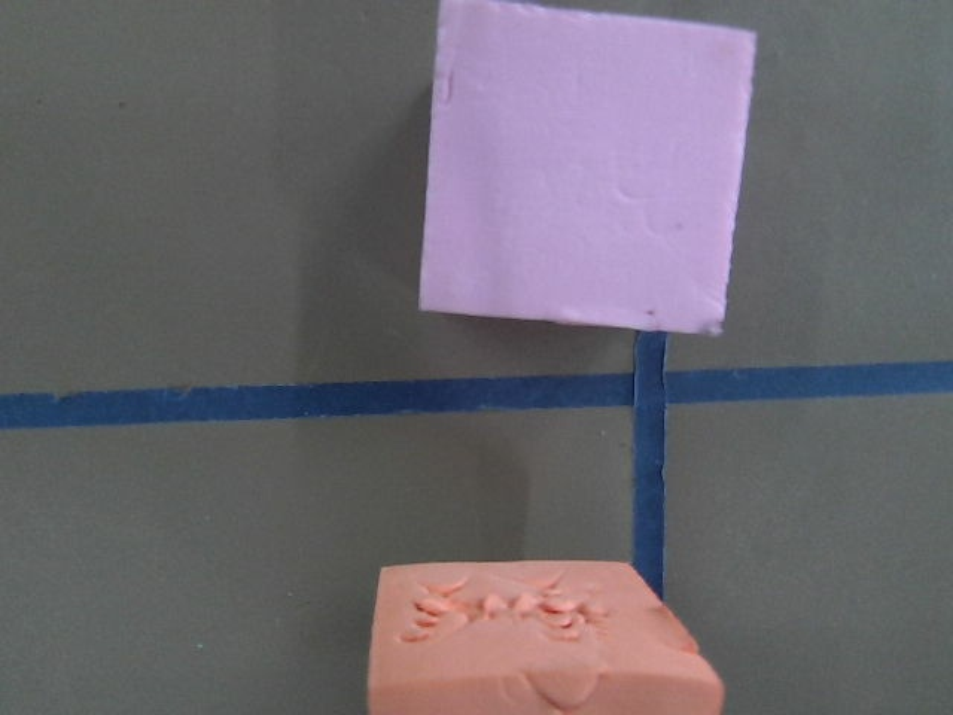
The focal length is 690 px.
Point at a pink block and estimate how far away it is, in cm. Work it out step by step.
Pixel: (587, 130)
Opposite edges: (430, 152), (739, 179)
Size in pixels = sqrt((739 - 430)^2 + (179 - 152)^2) = 310 px
True size ≈ 6.2 cm
Distance = focal length * true size / size in pixels = 690 * 6.2 / 310 = 13.8 cm
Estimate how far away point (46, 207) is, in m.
0.185
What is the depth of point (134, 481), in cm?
19.5
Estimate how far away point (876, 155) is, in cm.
20.2
